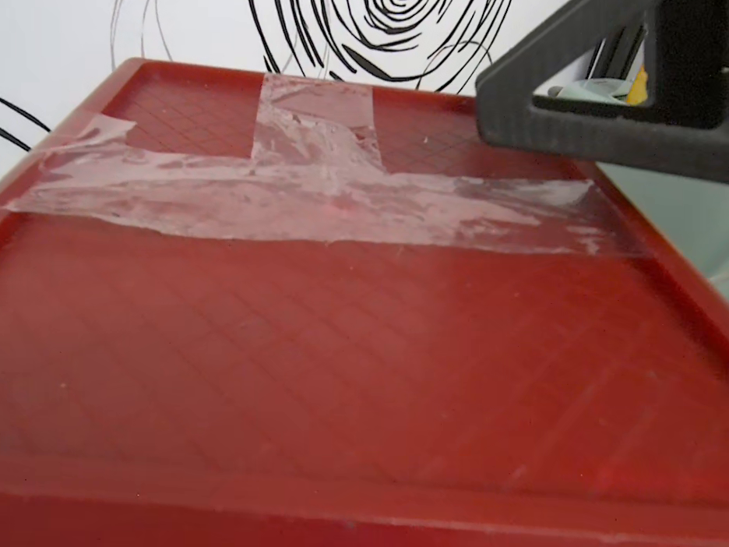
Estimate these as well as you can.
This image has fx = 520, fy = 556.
Query: Need depth of the spot at x=600, y=471 from the camera. (Unit: mm) Answer in JSON.
Result: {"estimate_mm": 90}
Query: How far does the spot at x=8, y=44 lie from the point of view of this shot, in mm? Answer in JSON.
Result: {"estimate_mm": 372}
Query: the depth at the spot at x=369, y=432, in mm? Answer in JSON.
Result: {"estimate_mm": 88}
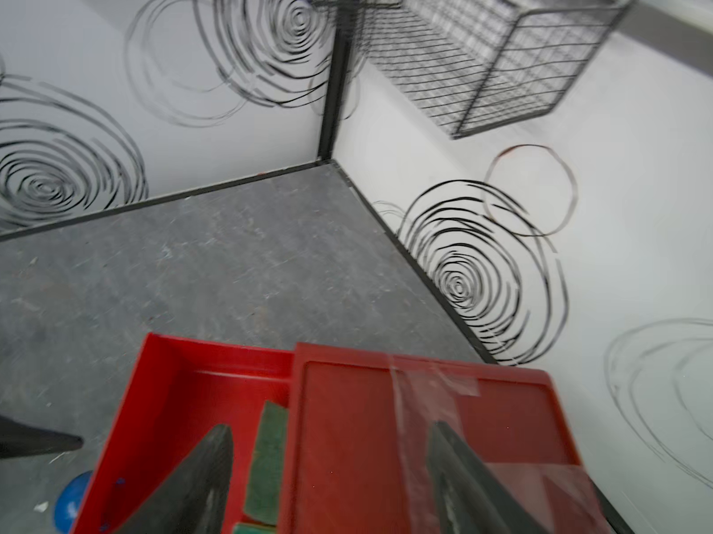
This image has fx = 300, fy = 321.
Query: Need depth of the dark green sponge at x=271, y=457 from the camera. (Unit: mm) Answer in JSON.
Result: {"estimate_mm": 210}
Query: How far does the spot at x=476, y=345 lie from the point of view of this shot, in mm? Answer in JSON.
Result: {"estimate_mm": 542}
Query: the depth at the spot at x=49, y=354, in mm? Answer in JSON.
Result: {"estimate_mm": 349}
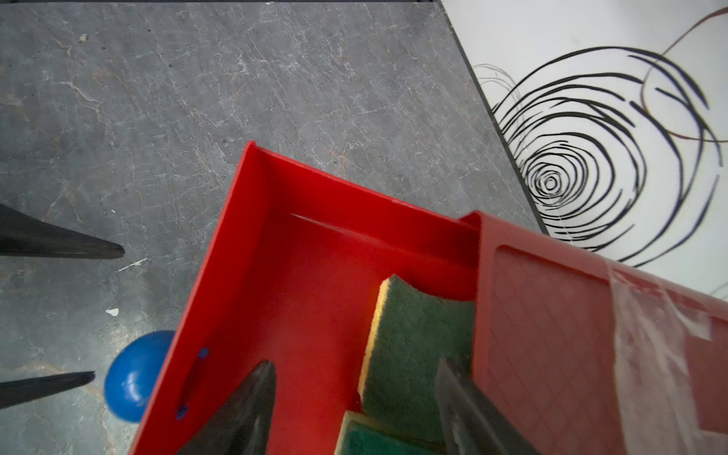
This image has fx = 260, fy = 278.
Query: Need depth of the spot at x=357, y=193 from the camera. (Unit: mm) Answer in JSON.
Result: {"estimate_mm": 124}
Query: How far does the spot at x=604, y=320 lie from the point of view of this shot, in mm? Answer in JSON.
Result: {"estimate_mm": 116}
Query: the depth at the spot at x=218, y=84, in mm? Answer in JSON.
Result: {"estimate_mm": 339}
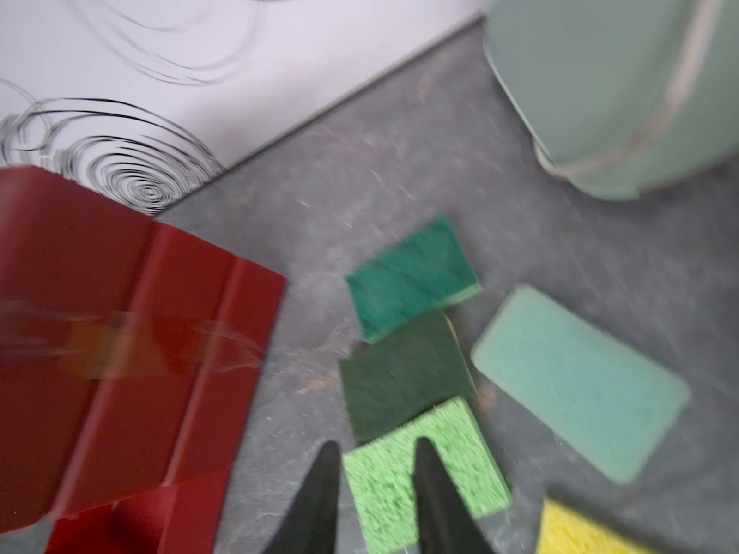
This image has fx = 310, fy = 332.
Query: Need depth of the spot at x=284, y=508 from the camera. (Unit: mm) Answer in JSON.
Result: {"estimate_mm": 303}
Query: How far does the pale sponge at x=581, y=384 lie from the point of view of this shot, in mm? Answer in JSON.
Result: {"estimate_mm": 202}
Query: the depth at the dark sponge at x=403, y=375, in mm? Answer in JSON.
Result: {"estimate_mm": 262}
